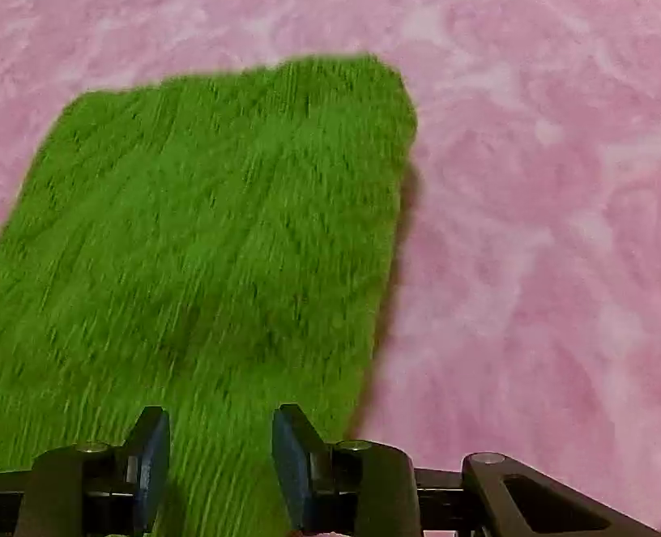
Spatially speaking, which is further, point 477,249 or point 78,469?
point 477,249

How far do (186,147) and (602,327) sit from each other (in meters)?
0.216

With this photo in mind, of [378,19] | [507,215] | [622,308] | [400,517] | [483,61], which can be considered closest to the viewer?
[400,517]

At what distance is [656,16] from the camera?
430 mm

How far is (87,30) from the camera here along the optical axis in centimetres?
57.3

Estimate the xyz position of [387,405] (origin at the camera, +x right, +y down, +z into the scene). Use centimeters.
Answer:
(2.4, 5.5, 24.3)

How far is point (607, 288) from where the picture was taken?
0.266 m

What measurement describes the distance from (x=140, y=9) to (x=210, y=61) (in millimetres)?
187

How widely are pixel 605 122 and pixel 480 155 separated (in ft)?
0.300

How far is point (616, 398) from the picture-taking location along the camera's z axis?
8.95 inches

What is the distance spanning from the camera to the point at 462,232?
1.000ft

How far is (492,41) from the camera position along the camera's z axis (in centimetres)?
43.4

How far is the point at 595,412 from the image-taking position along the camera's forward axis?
0.738 feet

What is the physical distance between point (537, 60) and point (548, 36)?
4.2cm

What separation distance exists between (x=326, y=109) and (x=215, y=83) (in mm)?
77

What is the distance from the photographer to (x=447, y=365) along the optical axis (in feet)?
0.826

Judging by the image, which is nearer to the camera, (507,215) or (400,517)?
(400,517)

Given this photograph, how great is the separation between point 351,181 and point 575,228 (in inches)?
4.89

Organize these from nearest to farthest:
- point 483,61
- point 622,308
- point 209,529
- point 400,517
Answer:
point 400,517 < point 209,529 < point 622,308 < point 483,61

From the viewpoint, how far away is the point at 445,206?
0.319m

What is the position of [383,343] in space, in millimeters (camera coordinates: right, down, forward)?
(24, 32, 264)

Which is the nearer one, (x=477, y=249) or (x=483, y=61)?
(x=477, y=249)

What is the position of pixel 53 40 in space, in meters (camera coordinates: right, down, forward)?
(-0.288, -0.250, 0.572)
